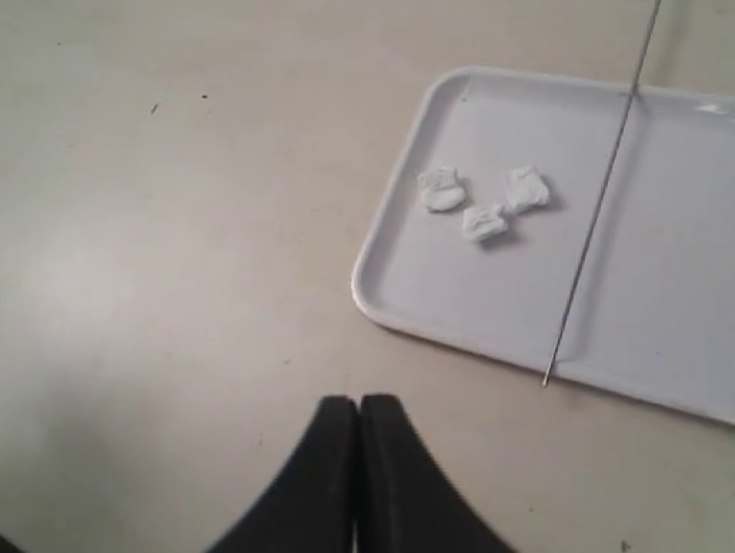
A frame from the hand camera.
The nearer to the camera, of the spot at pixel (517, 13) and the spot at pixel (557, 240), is the spot at pixel (557, 240).
